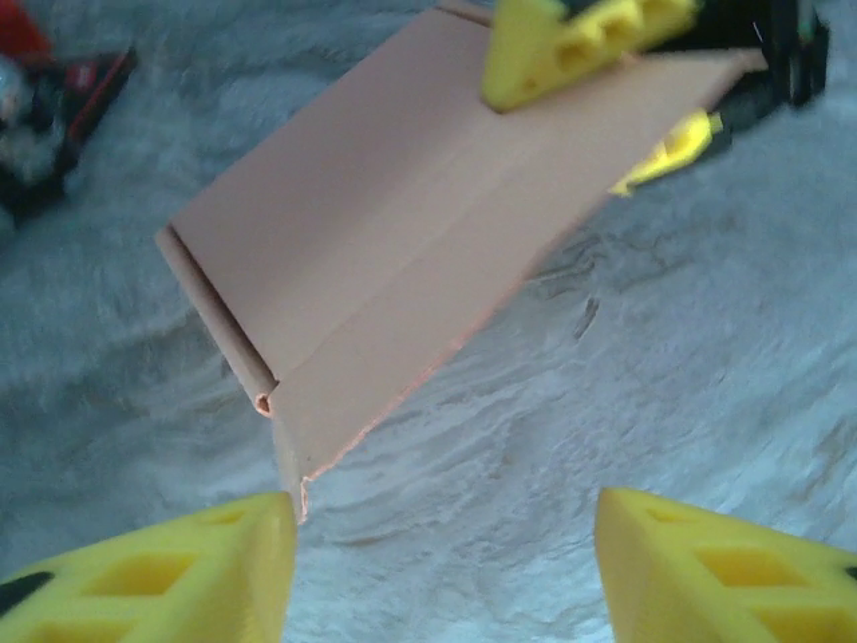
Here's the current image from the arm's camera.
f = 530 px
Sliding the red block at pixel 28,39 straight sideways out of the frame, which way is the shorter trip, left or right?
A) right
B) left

B

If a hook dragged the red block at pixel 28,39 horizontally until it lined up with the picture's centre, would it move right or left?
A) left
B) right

B

